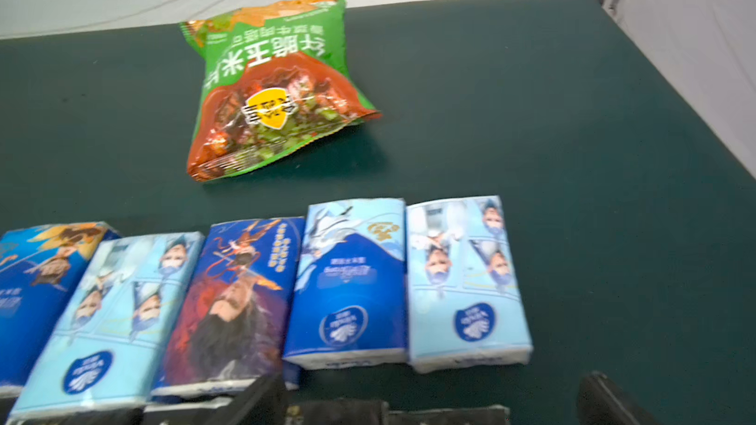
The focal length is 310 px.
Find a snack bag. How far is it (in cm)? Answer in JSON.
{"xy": [280, 95], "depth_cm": 21.0}
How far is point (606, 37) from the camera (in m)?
0.325
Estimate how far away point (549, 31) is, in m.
0.331
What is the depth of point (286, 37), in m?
0.227
